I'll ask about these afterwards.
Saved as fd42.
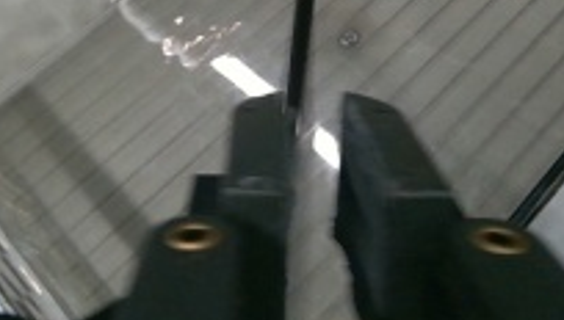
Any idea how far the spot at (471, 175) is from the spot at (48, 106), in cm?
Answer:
14.2 cm
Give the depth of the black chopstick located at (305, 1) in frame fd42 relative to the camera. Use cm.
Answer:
21.4 cm
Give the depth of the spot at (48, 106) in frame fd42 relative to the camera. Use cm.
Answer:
20.6 cm
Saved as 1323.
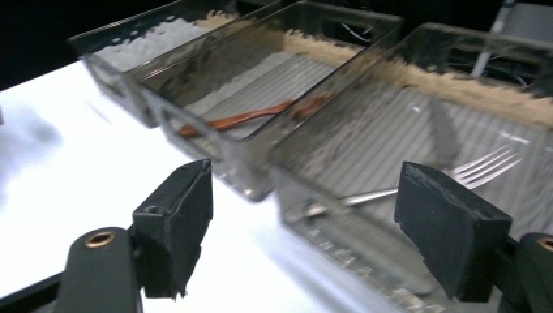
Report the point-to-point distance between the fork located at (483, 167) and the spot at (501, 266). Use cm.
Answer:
23.4 cm
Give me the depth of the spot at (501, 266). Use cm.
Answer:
6.4 cm
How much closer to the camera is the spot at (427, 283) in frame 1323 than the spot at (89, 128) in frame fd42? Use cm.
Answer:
5.5 cm
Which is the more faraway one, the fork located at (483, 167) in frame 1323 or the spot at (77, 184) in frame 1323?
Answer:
The spot at (77, 184) in frame 1323
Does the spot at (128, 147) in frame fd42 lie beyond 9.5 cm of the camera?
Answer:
Yes
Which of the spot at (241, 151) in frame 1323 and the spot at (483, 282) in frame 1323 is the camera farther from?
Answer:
The spot at (241, 151) in frame 1323
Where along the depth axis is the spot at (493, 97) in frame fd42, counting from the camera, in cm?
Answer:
19.5 cm
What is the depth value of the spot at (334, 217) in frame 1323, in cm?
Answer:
16.7 cm
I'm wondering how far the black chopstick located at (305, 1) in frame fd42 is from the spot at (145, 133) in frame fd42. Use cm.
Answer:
7.4 cm
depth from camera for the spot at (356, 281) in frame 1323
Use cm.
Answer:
19.6 cm
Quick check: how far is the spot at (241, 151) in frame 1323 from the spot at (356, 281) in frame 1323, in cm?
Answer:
12.1 cm
